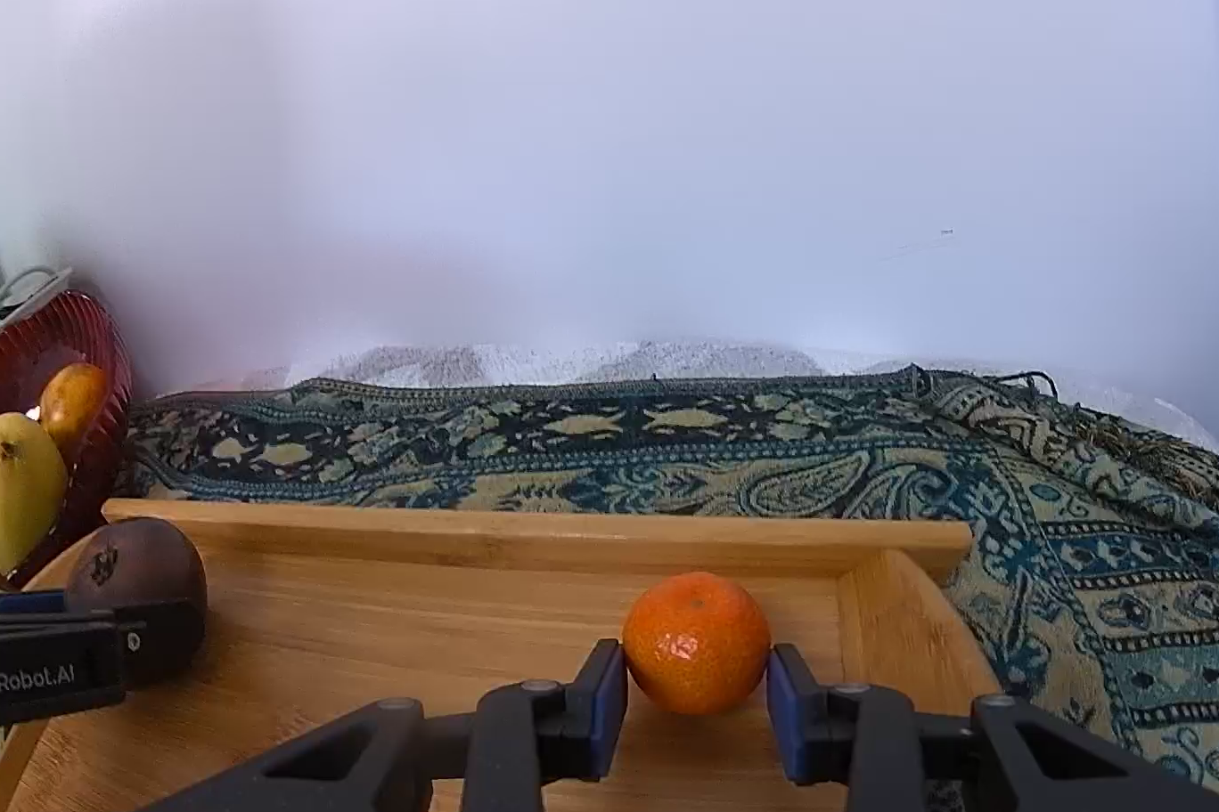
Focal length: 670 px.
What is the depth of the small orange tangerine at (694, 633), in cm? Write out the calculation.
Physical size ≈ 3.2 cm
Edge pixels: (680, 574), (715, 714)
Apparent size = √((715 − 680)² + (714 − 574)²) = 144 px
Depth = focal length × physical size ÷ apparent size = 670 × 3.2 ÷ 144 = 14.9 cm
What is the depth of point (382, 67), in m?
0.295
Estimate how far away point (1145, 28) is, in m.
0.233
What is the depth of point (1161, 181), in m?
0.291
